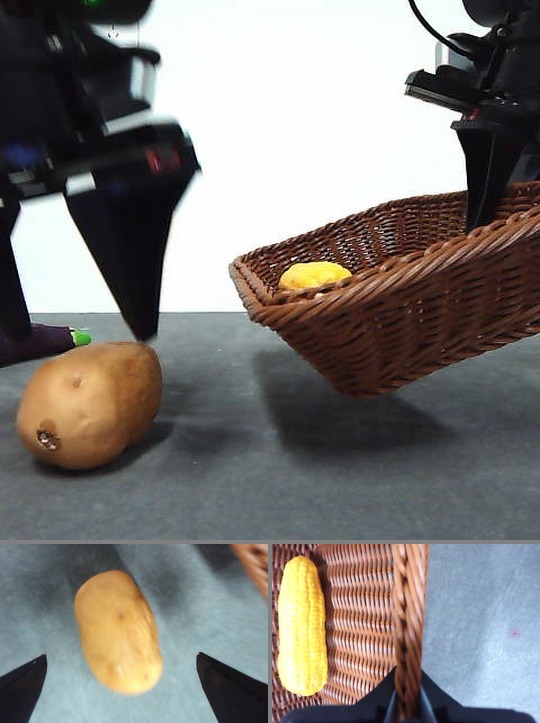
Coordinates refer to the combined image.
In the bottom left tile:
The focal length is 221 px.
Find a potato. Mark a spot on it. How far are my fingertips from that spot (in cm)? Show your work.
Where the fingertips would meet: pixel (122, 660), depth ≈ 13.3 cm
Potato: pixel (118, 631), depth ≈ 14.3 cm
Ahead = object depth - fingertip depth = 14.3 - 13.3 = 1.0 cm
Right of the fingertips ≈ -0.3 cm
Down from the fingertips ≈ -1.7 cm
Distance = √(ahead² + right² + down²) = √(1.0² + (-0.3)² + (-1.7)²) = 2.0 cm
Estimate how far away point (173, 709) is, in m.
0.203
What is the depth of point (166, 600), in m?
0.198
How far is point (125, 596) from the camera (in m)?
0.146
